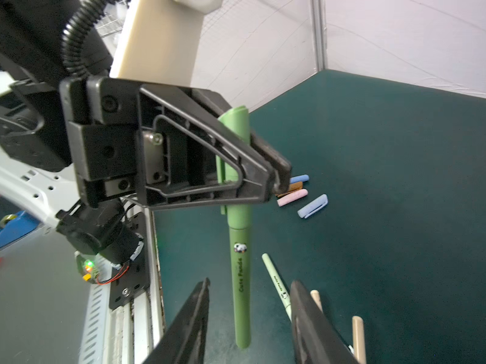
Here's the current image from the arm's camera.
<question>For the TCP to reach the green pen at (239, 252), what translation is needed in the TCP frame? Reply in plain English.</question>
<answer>4 mm left, 5 mm up and 18 mm forward to reach the green pen at (239, 252).</answer>
